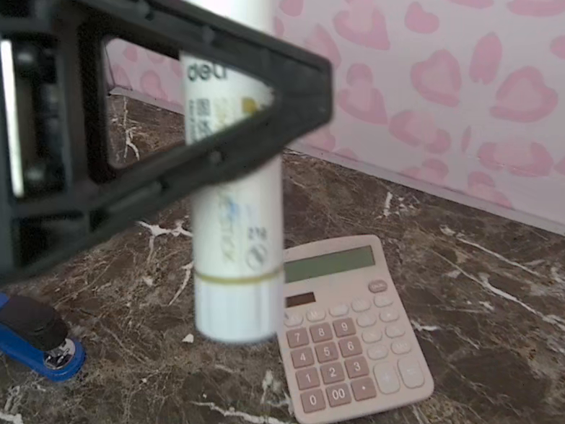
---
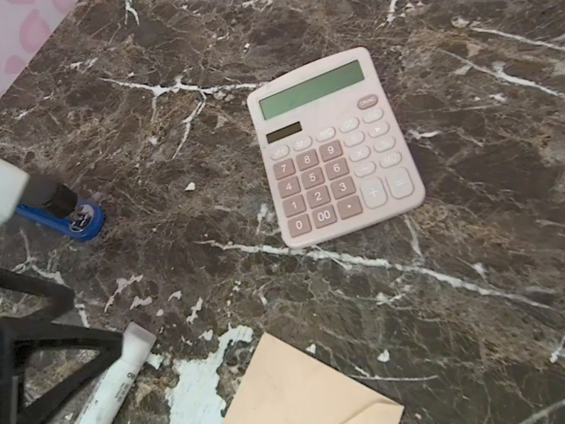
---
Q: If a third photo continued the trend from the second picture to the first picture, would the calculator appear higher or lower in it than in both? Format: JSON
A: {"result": "lower"}
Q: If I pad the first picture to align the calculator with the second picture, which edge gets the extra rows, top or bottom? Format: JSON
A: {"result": "bottom"}
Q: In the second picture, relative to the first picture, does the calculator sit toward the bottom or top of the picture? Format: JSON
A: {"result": "top"}
